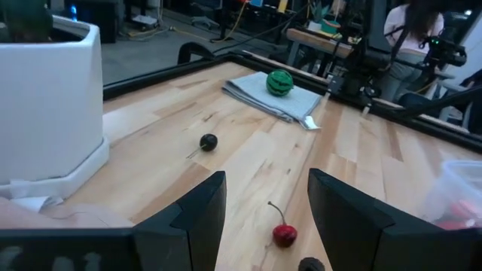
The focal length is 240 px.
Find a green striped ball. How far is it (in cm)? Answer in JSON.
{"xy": [280, 79], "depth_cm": 53.9}
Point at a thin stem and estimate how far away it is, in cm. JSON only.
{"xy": [269, 203], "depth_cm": 28.3}
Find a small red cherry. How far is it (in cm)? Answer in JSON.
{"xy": [285, 233], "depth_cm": 23.8}
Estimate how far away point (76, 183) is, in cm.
23.2
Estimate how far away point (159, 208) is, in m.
0.245
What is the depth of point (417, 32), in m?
1.718
